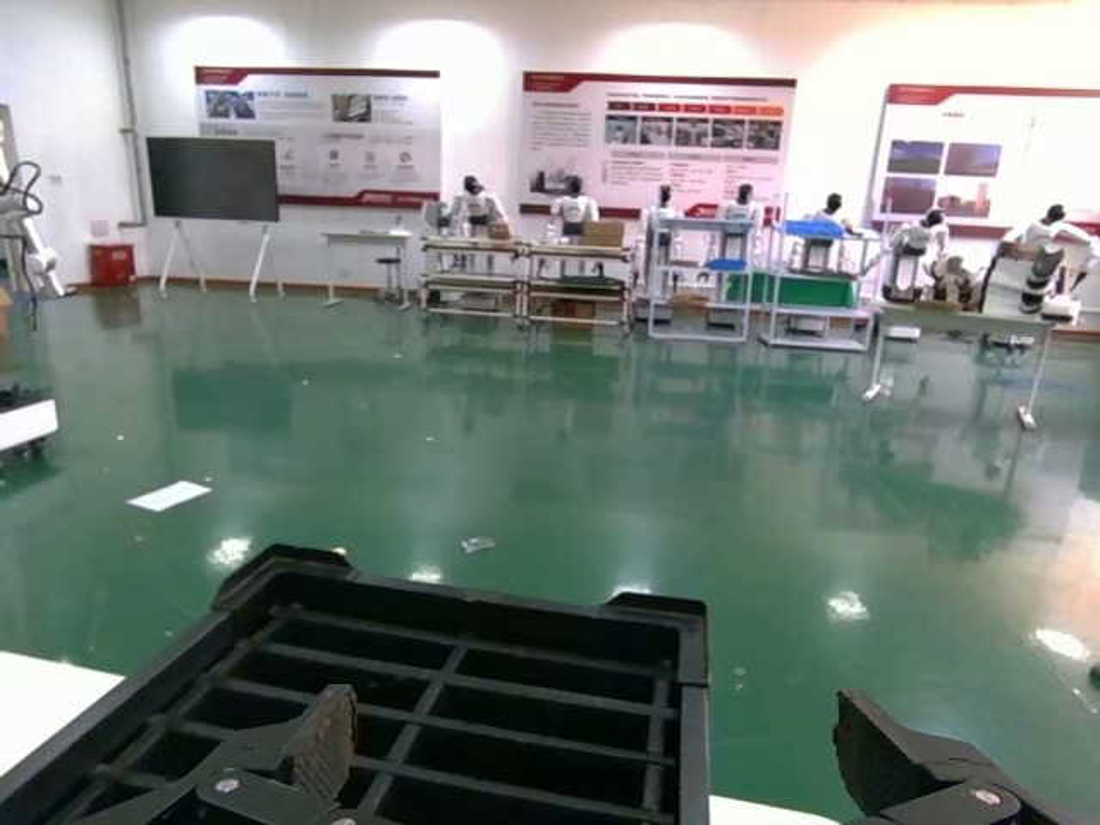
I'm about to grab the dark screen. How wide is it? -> 0.89 m
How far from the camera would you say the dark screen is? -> 7.65 m
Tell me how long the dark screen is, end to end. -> 1.51 m
